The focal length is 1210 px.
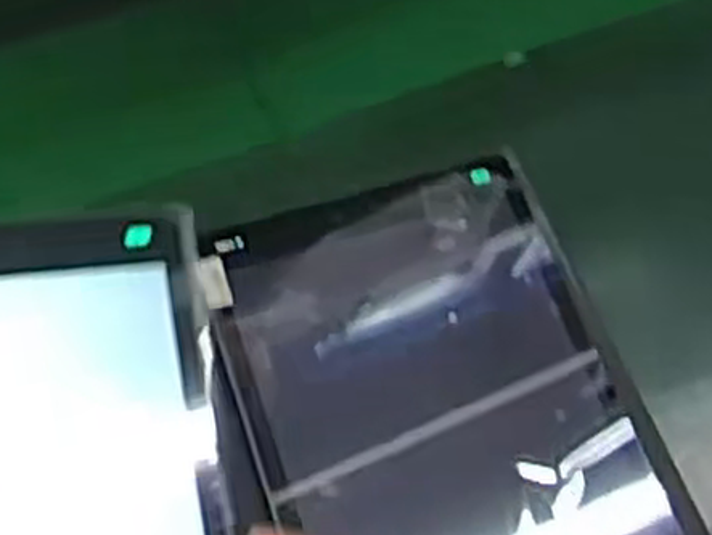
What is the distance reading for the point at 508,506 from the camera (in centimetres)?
52.7

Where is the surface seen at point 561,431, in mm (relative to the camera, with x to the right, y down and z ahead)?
(89, 70, 536)

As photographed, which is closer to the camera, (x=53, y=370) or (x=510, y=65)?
(x=53, y=370)

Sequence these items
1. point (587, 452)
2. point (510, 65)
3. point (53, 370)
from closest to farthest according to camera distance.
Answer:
1. point (53, 370)
2. point (587, 452)
3. point (510, 65)

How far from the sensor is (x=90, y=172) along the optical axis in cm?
71.4

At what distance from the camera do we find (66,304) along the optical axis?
17.35 inches

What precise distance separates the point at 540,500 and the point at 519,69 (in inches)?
10.75

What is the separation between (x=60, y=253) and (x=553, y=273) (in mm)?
236

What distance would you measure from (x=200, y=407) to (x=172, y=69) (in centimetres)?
32.4

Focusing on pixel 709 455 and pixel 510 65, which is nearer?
pixel 709 455

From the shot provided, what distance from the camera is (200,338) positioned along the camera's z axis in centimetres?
45.1

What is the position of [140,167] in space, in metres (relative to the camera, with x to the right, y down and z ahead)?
(-0.127, -0.059, 0.707)

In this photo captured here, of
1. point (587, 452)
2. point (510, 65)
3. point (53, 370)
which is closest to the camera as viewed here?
point (53, 370)

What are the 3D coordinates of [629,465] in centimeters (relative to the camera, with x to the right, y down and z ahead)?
(11.6, 8.4, 53.1)

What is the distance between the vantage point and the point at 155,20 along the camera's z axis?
0.71m

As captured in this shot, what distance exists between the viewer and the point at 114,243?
0.45 m

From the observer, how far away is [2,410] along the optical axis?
42.7 cm

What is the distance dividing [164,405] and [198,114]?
30.4 cm

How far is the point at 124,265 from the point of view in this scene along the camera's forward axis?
448 mm

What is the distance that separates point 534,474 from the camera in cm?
53.3

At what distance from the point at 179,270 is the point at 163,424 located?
5.9 cm
